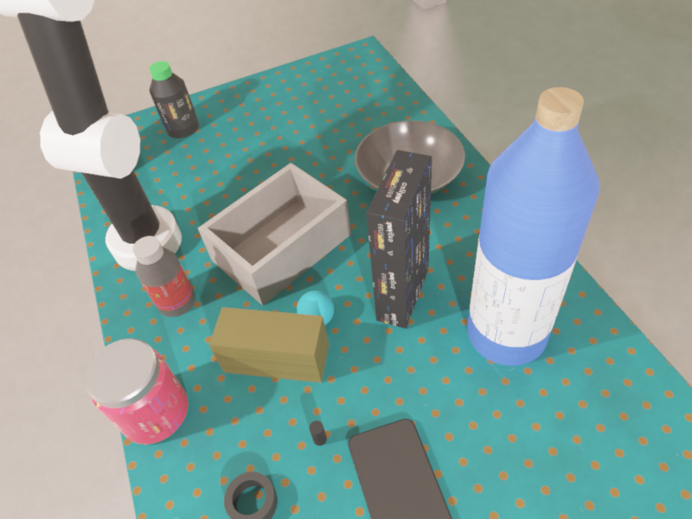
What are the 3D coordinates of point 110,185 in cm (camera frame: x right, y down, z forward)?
(-26.9, -8.4, 66.6)

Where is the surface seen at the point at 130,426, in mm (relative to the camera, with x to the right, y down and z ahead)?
(-211, 164, 571)

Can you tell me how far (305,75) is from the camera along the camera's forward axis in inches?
39.44

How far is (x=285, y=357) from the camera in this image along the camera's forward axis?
0.60 meters

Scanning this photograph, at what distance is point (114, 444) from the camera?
5.043 ft

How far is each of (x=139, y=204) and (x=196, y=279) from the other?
11.6cm

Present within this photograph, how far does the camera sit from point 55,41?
0.55 meters

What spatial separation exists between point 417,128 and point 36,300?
5.018 ft

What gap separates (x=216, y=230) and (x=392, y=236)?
270 mm

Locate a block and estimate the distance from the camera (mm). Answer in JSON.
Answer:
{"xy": [271, 344], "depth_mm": 603}

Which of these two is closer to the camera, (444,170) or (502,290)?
(502,290)

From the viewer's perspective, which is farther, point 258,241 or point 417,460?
point 258,241

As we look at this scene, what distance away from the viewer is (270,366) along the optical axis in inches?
24.63

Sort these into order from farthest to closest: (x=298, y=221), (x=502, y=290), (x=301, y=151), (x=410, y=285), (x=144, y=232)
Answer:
(x=301, y=151)
(x=298, y=221)
(x=144, y=232)
(x=410, y=285)
(x=502, y=290)

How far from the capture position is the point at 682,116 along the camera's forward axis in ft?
6.98

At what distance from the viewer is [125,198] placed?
68.8cm

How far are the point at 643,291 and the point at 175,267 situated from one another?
1.46m

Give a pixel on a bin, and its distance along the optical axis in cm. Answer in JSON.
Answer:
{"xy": [272, 227], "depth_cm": 78.4}

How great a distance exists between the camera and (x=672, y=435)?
568 millimetres

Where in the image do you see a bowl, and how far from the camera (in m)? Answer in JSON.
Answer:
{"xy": [410, 140], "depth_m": 0.846}
